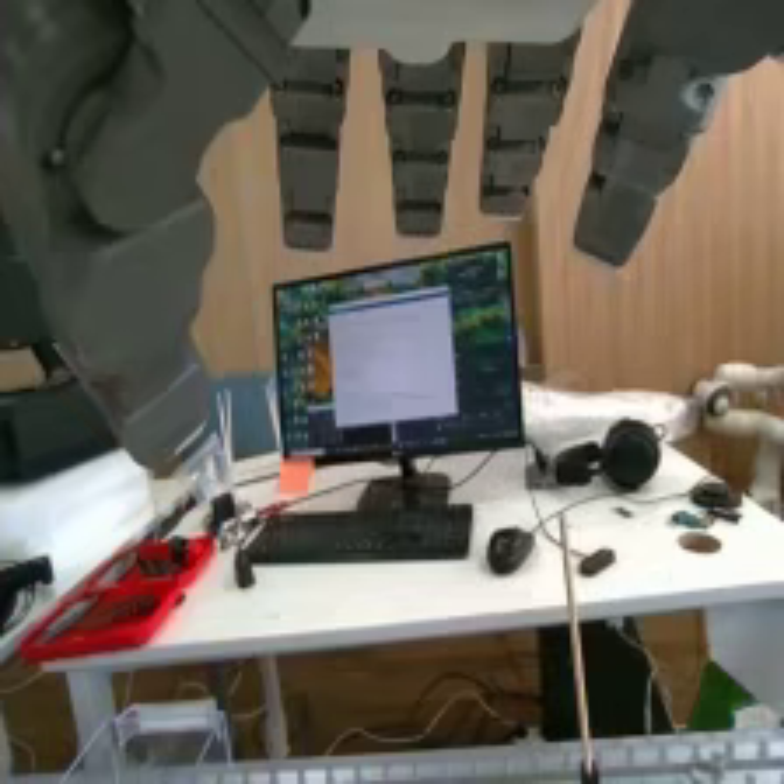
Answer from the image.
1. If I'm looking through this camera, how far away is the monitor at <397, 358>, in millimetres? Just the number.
1050
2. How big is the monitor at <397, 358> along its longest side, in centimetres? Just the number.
53
